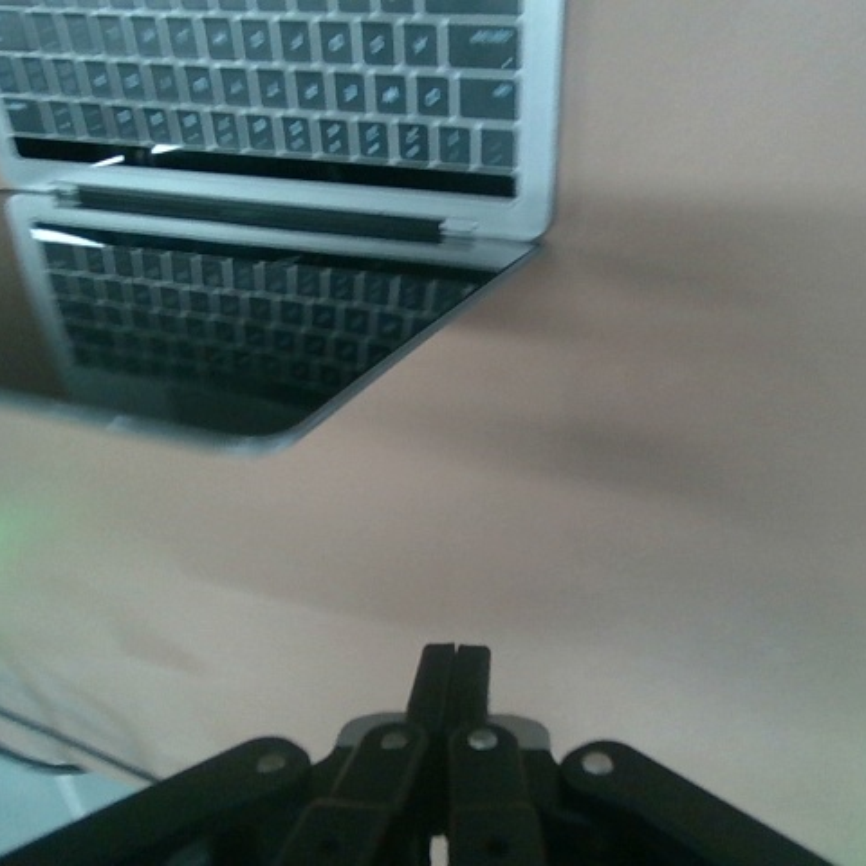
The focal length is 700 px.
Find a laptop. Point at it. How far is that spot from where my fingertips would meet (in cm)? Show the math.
Where the fingertips would meet: at (460, 690), depth ≈ 16.4 cm
Laptop: at (271, 190), depth ≈ 32.9 cm
Forward = object depth − fingertip depth = 32.9 − 16.4 = 16.5 cm
Right of the fingertips ≈ -10.0 cm
Down from the fingertips ≈ -17.6 cm
Distance = √(forward² + right² + down²) = √(16.5² + (-10.0)² + (-17.6)²) = 26.1 cm
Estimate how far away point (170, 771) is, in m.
0.654
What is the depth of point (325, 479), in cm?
41.7
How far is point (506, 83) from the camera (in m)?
0.277
